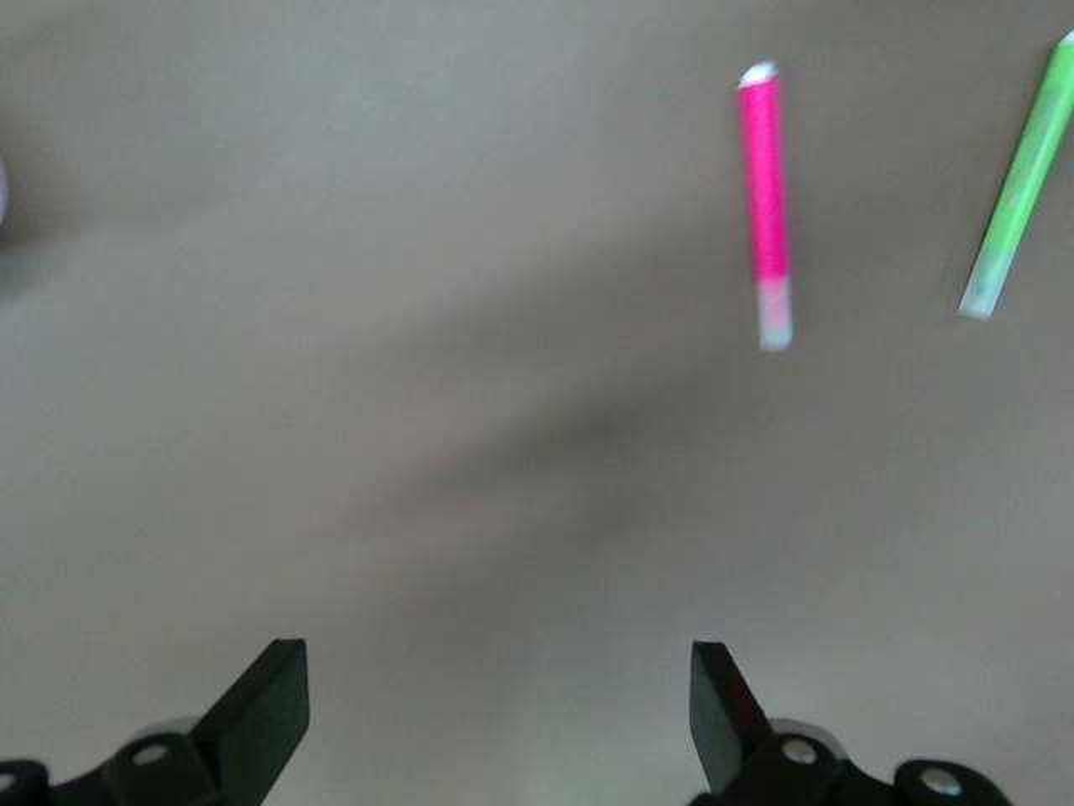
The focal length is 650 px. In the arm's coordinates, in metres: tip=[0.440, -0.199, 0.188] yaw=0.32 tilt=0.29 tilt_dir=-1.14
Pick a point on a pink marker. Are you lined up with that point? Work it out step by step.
Pink marker: pixel (759, 88)
Where the gripper would land: (508, 399)
Gap right in the picture ≈ 0.117 m
Gap up in the picture ≈ 0.143 m
Picture right, in the arm's axes = (cos(yaw), sin(yaw)) = (cos(0.32), sin(0.32)) = (0.949, 0.315)
Picture up, in the arm's axes = (-sin(yaw), cos(yaw)) = (-0.315, 0.949)
Move = gap right * picture right + gap up * picture up = 0.117 * (0.949, 0.315) + 0.143 * (-0.315, 0.949) = (0.066, 0.173) m
Target = tip + move = (0.440, -0.199) + (0.066, 0.173) = (0.506, -0.026) m
Distance to move = sqrt(0.066^2 + 0.173^2) = 0.185 m
Lined up (within 0.02 m)? 0.185 >= 0.02, so no
